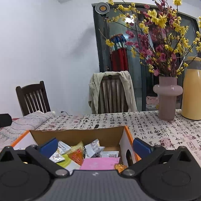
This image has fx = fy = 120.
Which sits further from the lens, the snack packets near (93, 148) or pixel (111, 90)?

pixel (111, 90)

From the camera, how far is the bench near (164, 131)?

1.2ft

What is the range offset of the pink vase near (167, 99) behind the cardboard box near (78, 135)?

0.4ft

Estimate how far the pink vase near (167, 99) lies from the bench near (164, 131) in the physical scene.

0.5ft

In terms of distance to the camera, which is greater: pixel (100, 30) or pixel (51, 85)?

pixel (100, 30)

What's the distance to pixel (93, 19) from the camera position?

5.5ft

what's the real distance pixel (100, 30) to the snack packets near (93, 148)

6.7ft

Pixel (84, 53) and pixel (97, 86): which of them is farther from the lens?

pixel (84, 53)

